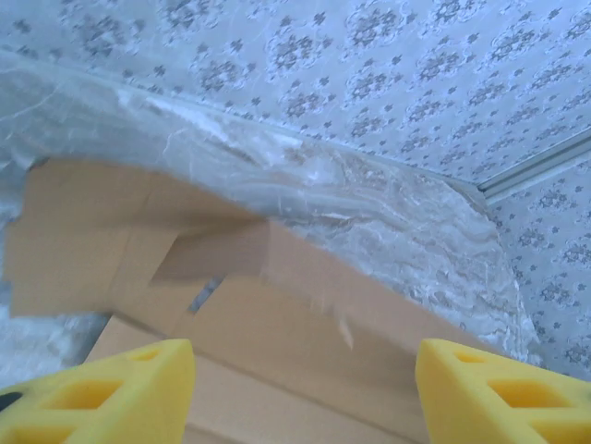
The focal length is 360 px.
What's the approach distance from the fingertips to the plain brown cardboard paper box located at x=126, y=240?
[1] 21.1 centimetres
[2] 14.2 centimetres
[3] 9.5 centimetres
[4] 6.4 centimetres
3
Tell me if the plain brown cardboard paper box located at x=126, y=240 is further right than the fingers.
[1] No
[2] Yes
1
